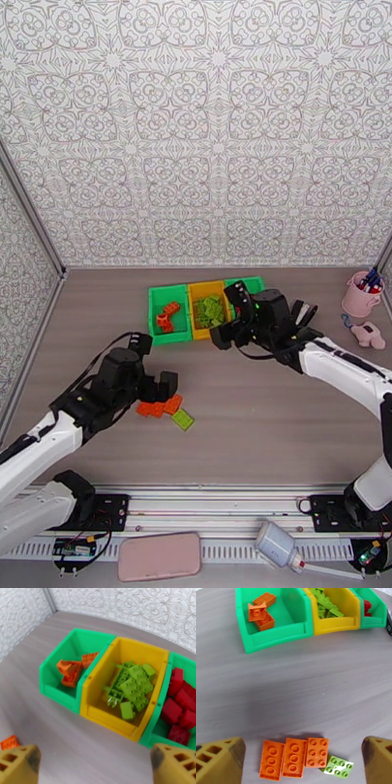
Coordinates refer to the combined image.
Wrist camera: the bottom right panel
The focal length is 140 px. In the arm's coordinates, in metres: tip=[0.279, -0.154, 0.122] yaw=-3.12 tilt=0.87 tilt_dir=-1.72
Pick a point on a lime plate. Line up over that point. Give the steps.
Lime plate: at (336, 766)
Where the gripper would land: (287, 739)
Error right in the picture ≈ 0.076 m
Error up in the picture ≈ -0.048 m
Picture right, in the arm's axes = (cos(yaw), sin(yaw)) = (cos(-3.12), sin(-3.12)) = (-1.000, -0.022)
Picture up, in the arm's axes = (-sin(yaw), cos(yaw)) = (0.022, -1.000)
Move = error right * picture right + error up * picture up = 0.076 * (-1.000, -0.022) + (-0.048) * (0.022, -1.000) = (-0.077, 0.046) m
Target = tip + move = (0.279, -0.154) + (-0.077, 0.046) = (0.202, -0.108) m
Distance to move = sqrt((-0.077)^2 + 0.046^2) = 0.090 m
Lined up before the move (within 0.02 m)? 0.090 >= 0.02, so no
